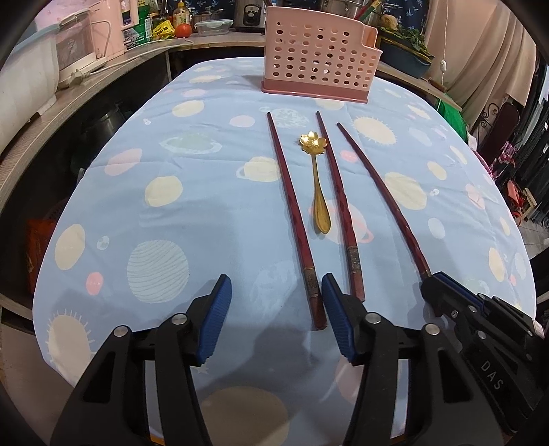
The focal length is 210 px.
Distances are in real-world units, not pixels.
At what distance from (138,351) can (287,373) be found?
8.0 cm

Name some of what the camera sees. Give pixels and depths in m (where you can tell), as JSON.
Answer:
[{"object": "wooden counter", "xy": [85, 79]}, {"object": "blue planet-print tablecloth", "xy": [171, 164], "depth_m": 0.177}, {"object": "gold flower-bowl spoon", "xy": [317, 185], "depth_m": 0.175}, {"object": "pink perforated utensil basket", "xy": [317, 55], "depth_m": 0.230}]

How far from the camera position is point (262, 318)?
11.4 centimetres

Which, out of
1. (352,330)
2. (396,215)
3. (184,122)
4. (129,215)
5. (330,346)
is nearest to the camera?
(352,330)

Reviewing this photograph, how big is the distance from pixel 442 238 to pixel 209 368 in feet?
0.718

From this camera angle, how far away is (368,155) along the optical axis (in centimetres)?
21.0

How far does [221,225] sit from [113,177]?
0.445ft

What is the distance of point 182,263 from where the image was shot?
0.419 feet

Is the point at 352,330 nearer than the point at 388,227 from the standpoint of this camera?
Yes

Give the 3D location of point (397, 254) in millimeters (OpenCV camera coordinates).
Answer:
(96, 25, 144)

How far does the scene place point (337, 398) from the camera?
0.088m

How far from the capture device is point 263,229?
0.147 m

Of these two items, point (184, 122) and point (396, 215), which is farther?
point (184, 122)

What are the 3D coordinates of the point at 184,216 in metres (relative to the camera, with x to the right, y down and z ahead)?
(-0.068, -0.004, 0.147)

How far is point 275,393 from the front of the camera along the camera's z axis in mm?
89

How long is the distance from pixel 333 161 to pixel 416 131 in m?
0.209

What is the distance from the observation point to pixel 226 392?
0.087 meters

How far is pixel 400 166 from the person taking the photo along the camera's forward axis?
20.6 centimetres
